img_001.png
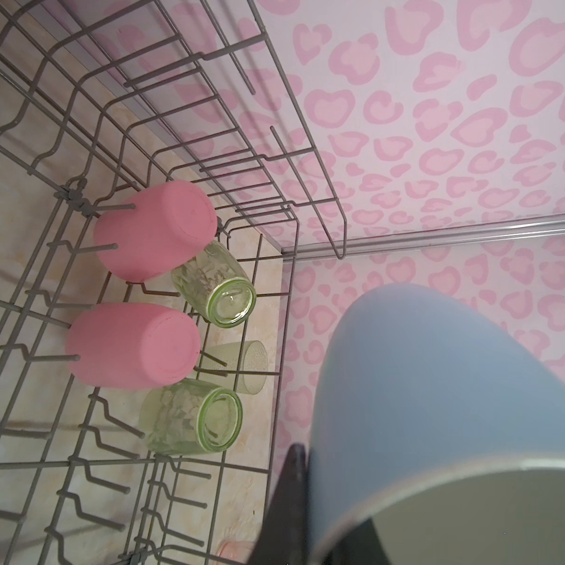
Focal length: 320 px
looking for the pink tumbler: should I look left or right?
left
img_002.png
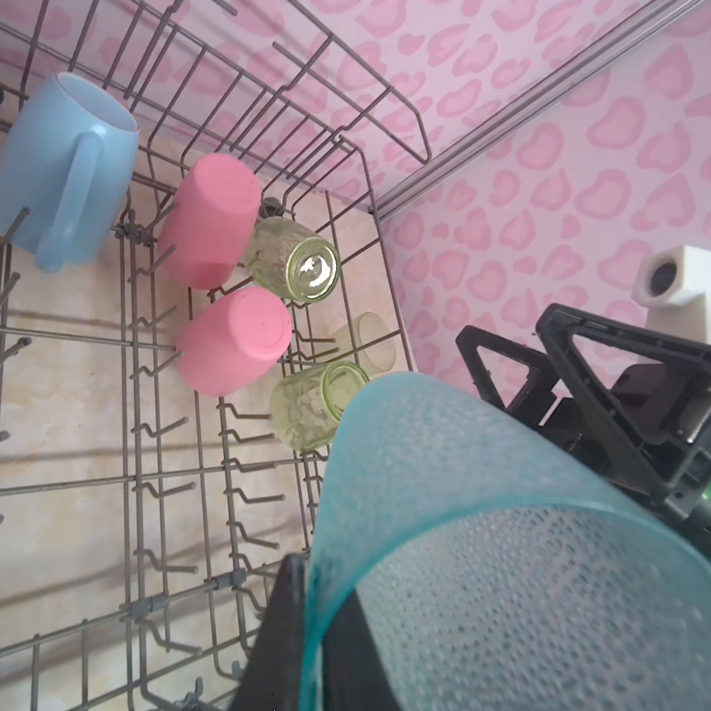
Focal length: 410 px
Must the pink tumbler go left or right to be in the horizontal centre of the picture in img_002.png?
right
